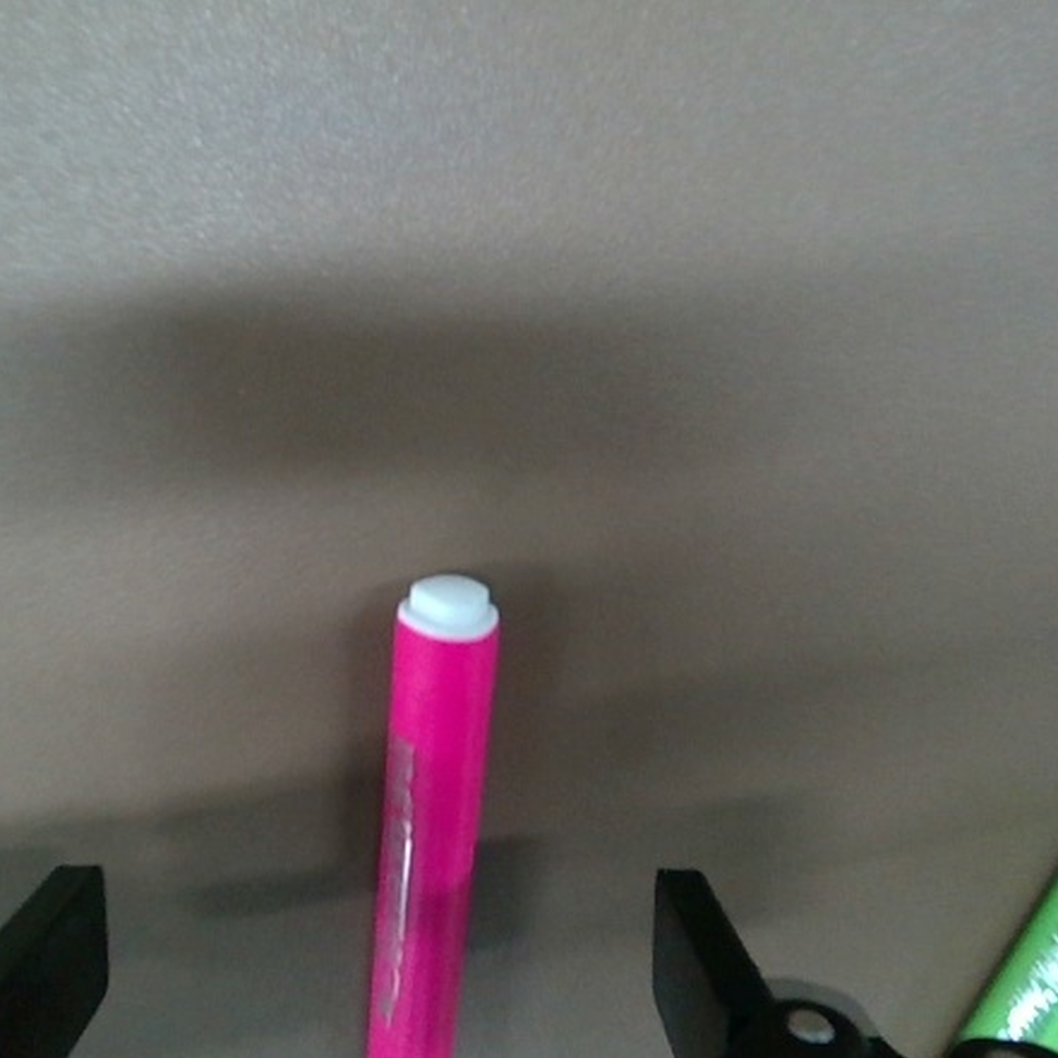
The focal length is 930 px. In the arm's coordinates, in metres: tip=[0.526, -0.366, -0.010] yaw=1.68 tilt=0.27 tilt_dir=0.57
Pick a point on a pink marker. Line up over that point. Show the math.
Pink marker: pixel (440, 843)
Going straight down, the gripper lands at: (383, 889)
Error right in the picture ≈ 0.008 m
Error up in the picture ≈ 0.018 m
Picture right, in the arm's axes = (cos(yaw), sin(yaw)) = (cos(1.68), sin(1.68)) = (-0.109, 0.994)
Picture up, in the arm's axes = (-sin(yaw), cos(yaw)) = (-0.994, -0.109)
Move = error right × picture right + error up × picture up = 0.008 × (-0.109, 0.994) + 0.018 × (-0.994, -0.109) = (-0.019, 0.006) m
New position = tip + move = (0.526, -0.366) + (-0.019, 0.006) = (0.507, -0.360) m
Distance to move = √((-0.019)² + 0.006²) = 0.01992 m
Lined up already (within 0.02 m)? 0.01992 < 0.02, so yes
